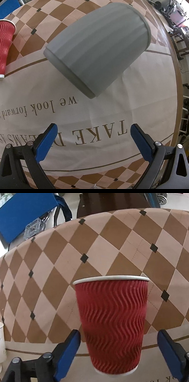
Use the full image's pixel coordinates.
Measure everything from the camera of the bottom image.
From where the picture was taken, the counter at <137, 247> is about 0.187 m away.
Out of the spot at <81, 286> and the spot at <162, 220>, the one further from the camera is the spot at <162, 220>.
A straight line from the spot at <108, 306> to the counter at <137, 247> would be 0.137 m long.
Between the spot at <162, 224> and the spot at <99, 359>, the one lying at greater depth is the spot at <162, 224>.
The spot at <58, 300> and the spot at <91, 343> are 0.116 m apart.
